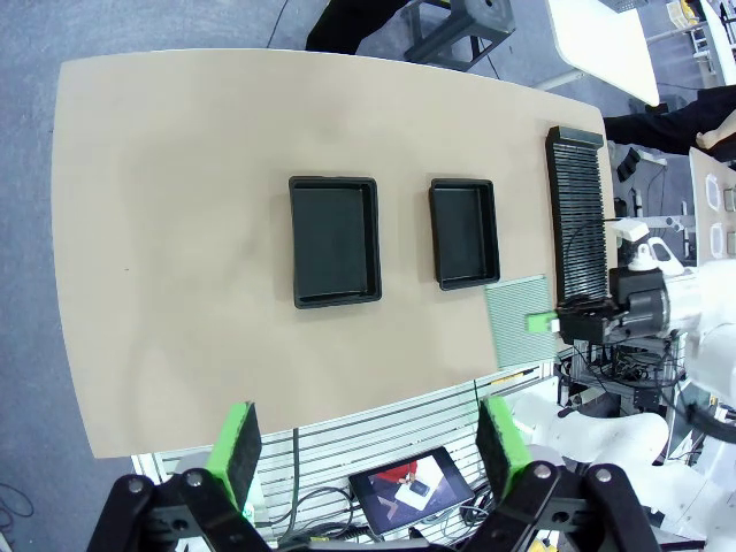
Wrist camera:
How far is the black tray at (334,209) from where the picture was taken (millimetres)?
630 millimetres
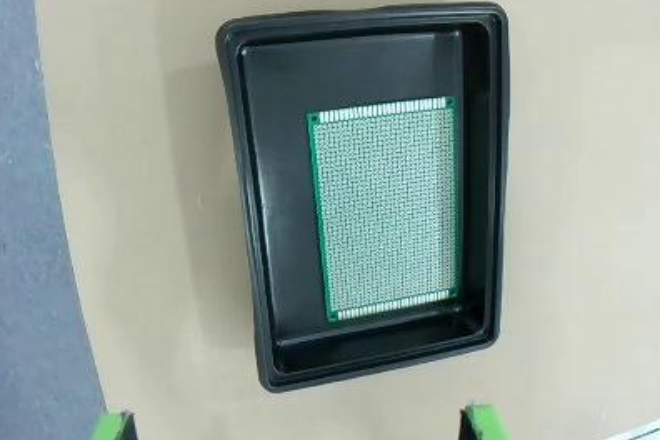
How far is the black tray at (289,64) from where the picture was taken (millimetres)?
281 millimetres
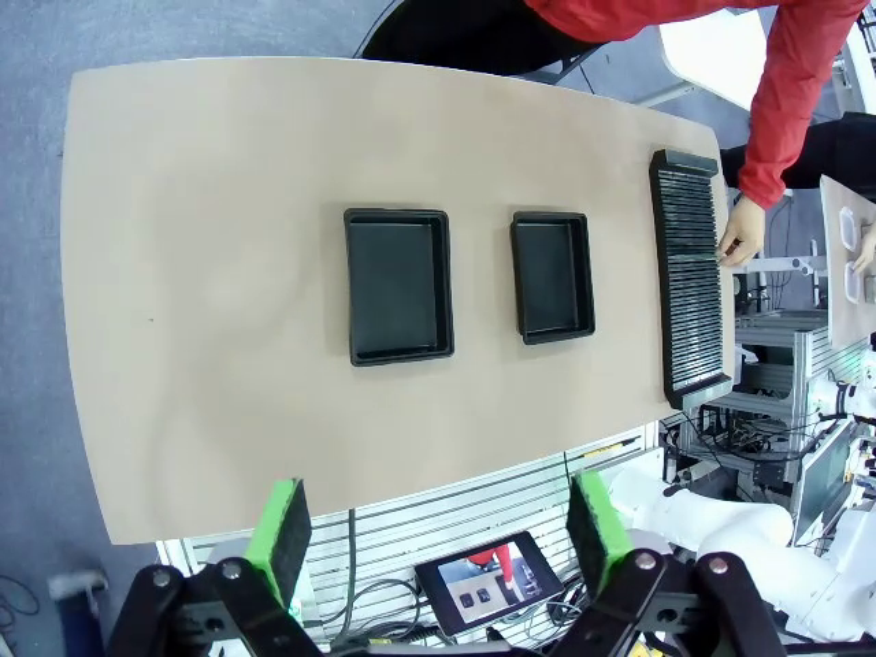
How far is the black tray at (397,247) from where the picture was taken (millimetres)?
629 millimetres
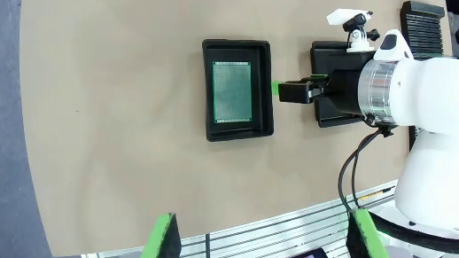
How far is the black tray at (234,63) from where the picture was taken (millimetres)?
628 millimetres
